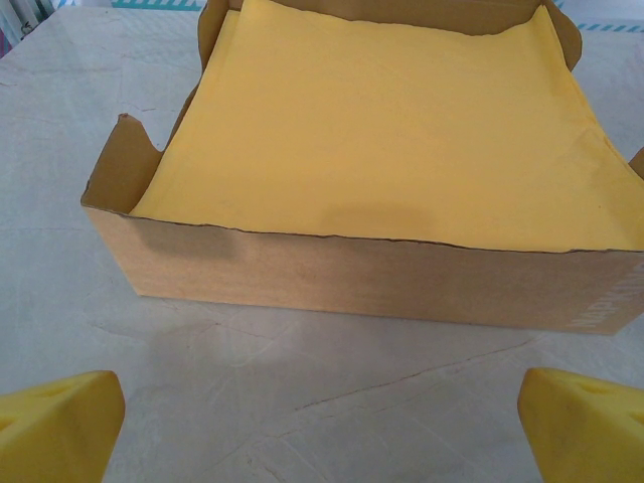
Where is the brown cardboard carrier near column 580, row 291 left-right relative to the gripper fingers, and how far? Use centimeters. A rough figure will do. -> Best guess: 9cm to the right.
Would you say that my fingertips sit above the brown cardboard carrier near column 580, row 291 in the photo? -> No.
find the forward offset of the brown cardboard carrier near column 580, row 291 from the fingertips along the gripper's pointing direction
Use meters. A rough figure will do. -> Something like 0.05m.
